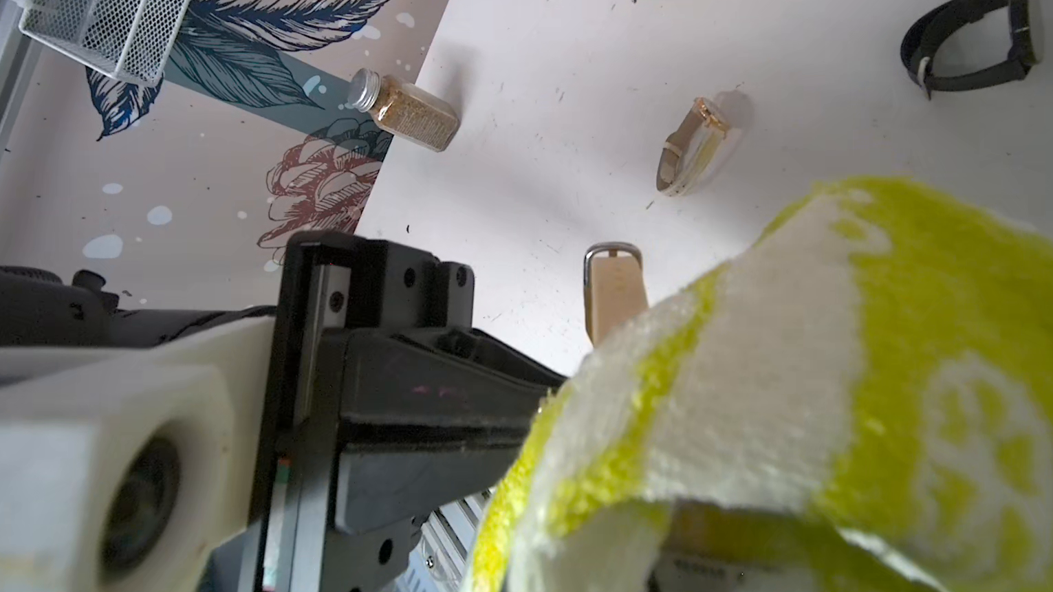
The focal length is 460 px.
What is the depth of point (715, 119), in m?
0.34
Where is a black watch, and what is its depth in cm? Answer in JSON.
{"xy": [974, 34], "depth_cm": 27.8}
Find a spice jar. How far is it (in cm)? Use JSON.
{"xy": [408, 110], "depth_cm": 52.2}
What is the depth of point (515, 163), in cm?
49.8
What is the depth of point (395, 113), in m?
0.52
